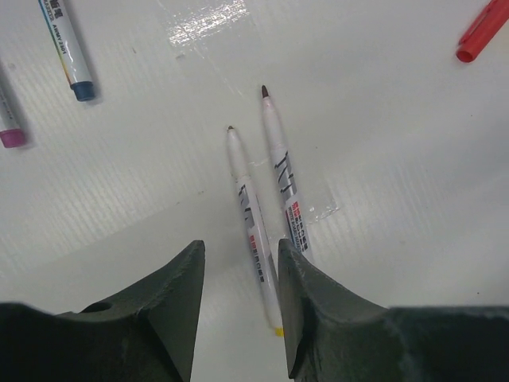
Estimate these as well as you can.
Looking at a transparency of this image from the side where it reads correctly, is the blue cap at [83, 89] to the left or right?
left
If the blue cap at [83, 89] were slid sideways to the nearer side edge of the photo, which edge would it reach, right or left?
left
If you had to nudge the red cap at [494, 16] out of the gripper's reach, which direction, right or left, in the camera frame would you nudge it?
right
